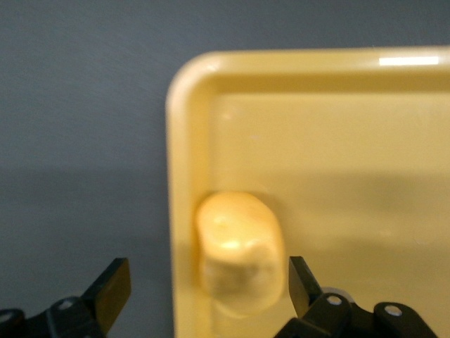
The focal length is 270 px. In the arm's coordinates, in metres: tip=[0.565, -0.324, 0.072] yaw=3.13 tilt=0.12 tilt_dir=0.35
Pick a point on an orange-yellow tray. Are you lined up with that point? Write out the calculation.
Orange-yellow tray: pixel (335, 136)
Spot straight below the gripper: (214, 263)
Error right in the image ≈ 0.089 m
Error up in the image ≈ 0.081 m
Image right, in the arm's axes = (cos(yaw), sin(yaw)) = (cos(3.13), sin(3.13)) = (-1.000, 0.012)
Image up, in the arm's axes = (-sin(yaw), cos(yaw)) = (-0.012, -1.000)
Move = error right × image right + error up × image up = 0.089 × (-1.000, 0.012) + 0.081 × (-0.012, -1.000) = (-0.090, -0.080) m
New position = tip + move = (0.565, -0.324) + (-0.090, -0.080) = (0.475, -0.404) m
Length of the move = √((-0.090)² + (-0.080)²) = 0.120 m
Lined up (within 0.02 m)? 0.120 ≥ 0.02, so no
